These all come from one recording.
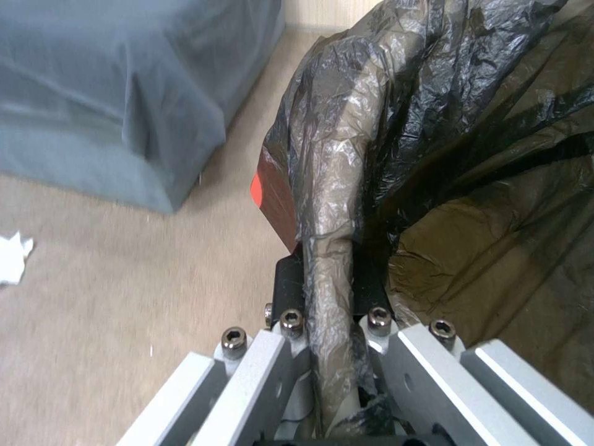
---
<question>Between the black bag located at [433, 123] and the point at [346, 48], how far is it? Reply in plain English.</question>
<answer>distance from the point at [346, 48] to the black bag located at [433, 123] is roughly 48 mm</answer>
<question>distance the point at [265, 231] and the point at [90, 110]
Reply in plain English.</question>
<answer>Straight-line distance, the point at [265, 231] to the point at [90, 110]: 341 mm.</answer>
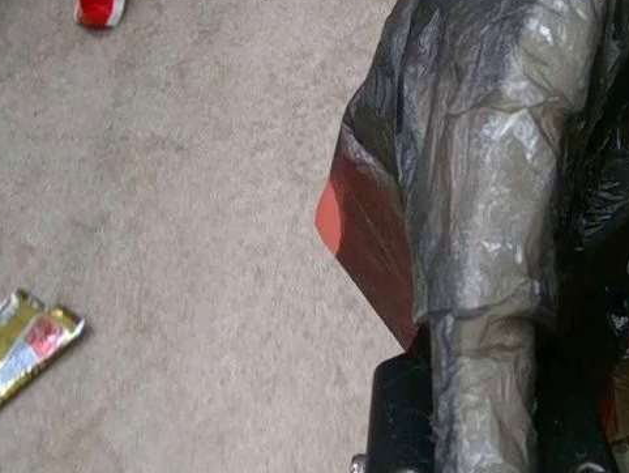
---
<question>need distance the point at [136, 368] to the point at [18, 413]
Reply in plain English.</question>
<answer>Between the point at [136, 368] and the point at [18, 413], the distance is 110 mm.</answer>
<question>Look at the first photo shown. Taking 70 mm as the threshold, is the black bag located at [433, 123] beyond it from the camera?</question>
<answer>Yes</answer>
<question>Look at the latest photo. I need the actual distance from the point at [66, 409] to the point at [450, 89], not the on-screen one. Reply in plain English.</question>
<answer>In the real scene, the point at [66, 409] and the point at [450, 89] are separated by 574 mm, point to point.</answer>
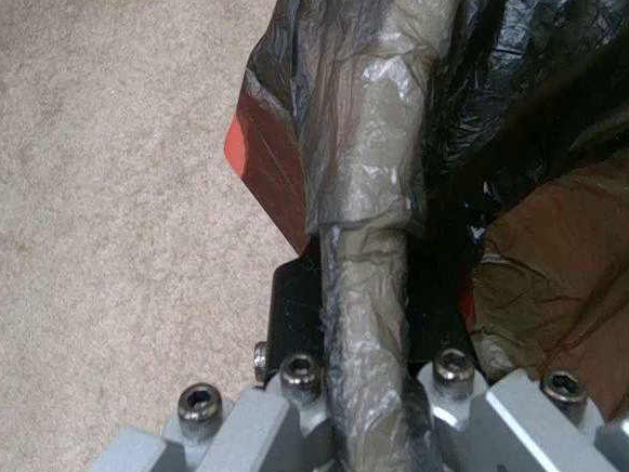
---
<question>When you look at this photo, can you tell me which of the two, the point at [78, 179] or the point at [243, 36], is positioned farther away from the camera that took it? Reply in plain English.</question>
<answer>Of the point at [78, 179] and the point at [243, 36], the more distant from the viewpoint is the point at [243, 36].</answer>
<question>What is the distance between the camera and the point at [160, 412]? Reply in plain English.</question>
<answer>Along the camera's viewing axis, the point at [160, 412] is 508 mm out.</answer>
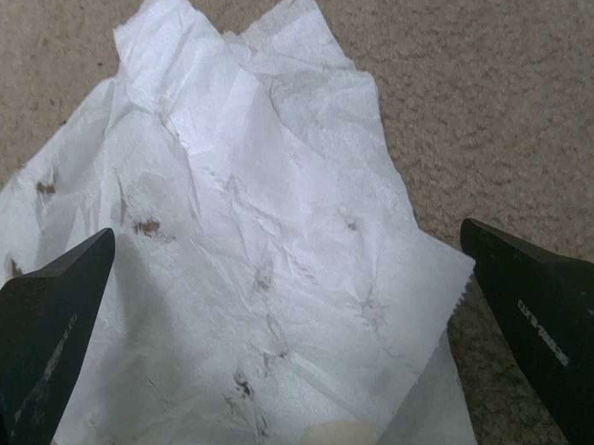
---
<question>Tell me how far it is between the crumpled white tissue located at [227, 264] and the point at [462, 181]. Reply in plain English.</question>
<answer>The point at [462, 181] lies at a distance from the crumpled white tissue located at [227, 264] of about 79 mm.</answer>
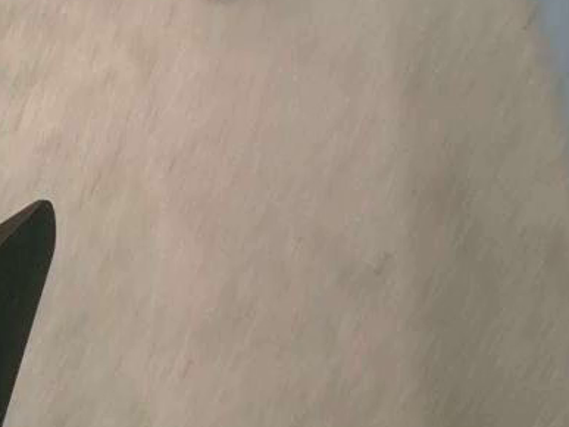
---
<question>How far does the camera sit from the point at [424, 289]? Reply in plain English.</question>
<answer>The camera is separated from the point at [424, 289] by 453 mm.</answer>
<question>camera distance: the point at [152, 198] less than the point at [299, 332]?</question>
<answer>No</answer>
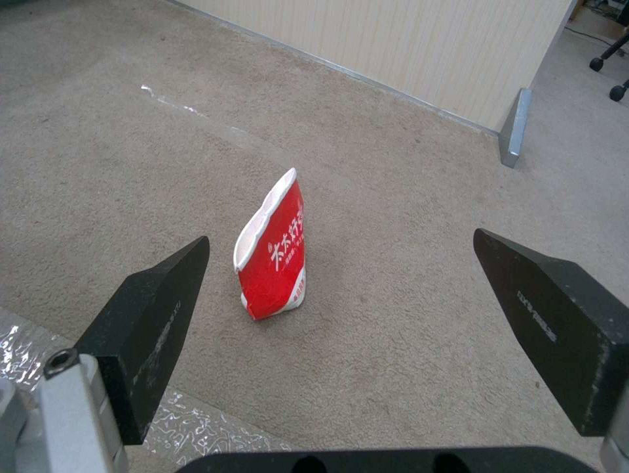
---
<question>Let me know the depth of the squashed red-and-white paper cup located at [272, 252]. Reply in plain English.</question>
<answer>The image puts the squashed red-and-white paper cup located at [272, 252] at a depth of 373 mm.</answer>
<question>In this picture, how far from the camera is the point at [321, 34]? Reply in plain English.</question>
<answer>From the lens, the point at [321, 34] is about 880 mm away.</answer>
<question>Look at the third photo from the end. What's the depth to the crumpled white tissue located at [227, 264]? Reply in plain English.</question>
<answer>Along the camera's viewing axis, the crumpled white tissue located at [227, 264] is 128 mm out.</answer>
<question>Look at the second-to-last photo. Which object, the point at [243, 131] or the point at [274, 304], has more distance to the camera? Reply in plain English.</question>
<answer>In terms of distance to the camera, between the point at [243, 131] and the point at [274, 304] the larger belongs to the point at [243, 131].</answer>
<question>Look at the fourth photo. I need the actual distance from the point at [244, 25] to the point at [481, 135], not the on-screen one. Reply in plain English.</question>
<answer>The point at [481, 135] lies at a distance from the point at [244, 25] of about 88 mm.</answer>
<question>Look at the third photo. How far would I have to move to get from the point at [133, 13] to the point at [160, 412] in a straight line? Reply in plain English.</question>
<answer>As the crow flies, the point at [133, 13] to the point at [160, 412] is 509 mm.</answer>
